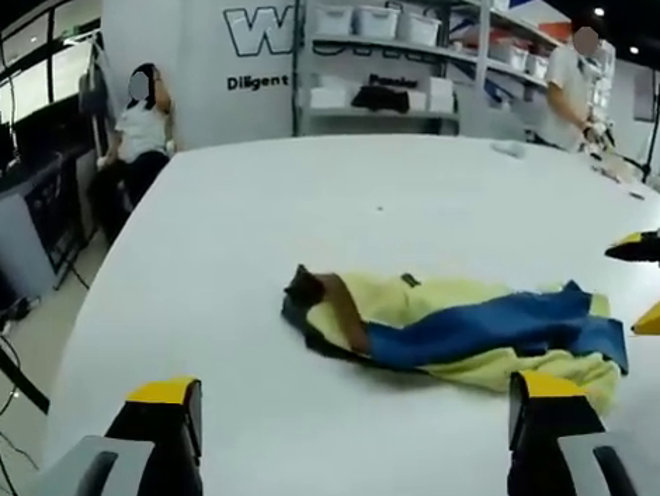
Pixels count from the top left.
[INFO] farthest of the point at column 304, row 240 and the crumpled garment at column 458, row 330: the point at column 304, row 240
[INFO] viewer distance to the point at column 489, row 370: 21.6 centimeters
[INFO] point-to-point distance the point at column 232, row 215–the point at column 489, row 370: 44.4 centimeters
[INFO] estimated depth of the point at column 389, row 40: 169.8 centimeters
